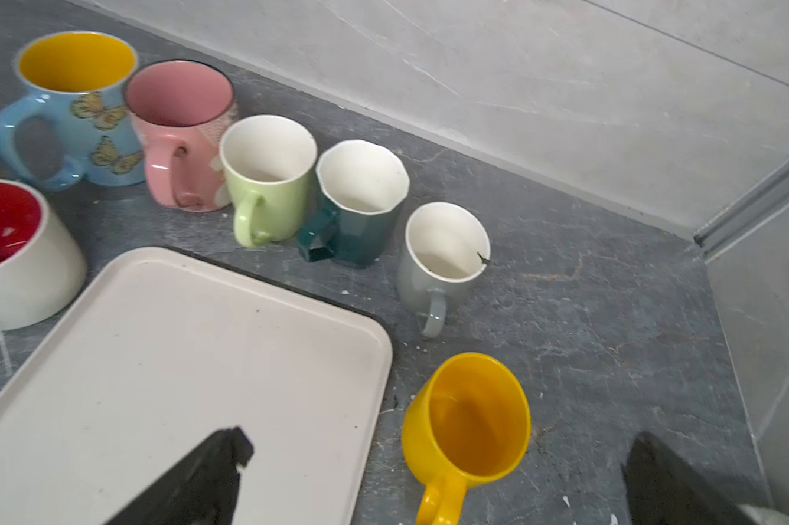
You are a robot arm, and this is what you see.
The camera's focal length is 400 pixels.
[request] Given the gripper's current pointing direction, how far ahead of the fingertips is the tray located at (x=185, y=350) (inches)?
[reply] 7.8 inches
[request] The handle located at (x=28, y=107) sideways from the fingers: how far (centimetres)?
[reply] Left: 33.6 centimetres
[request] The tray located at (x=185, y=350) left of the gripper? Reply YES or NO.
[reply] YES
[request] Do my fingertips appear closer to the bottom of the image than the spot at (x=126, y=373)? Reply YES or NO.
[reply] YES
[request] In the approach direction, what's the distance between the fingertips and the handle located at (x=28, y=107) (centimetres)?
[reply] 26.3 centimetres
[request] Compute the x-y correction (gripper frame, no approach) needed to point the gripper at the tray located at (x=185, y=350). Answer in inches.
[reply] Left: 8.7 inches and down: 6.3 inches
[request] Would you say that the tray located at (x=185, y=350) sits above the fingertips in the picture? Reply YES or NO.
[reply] YES
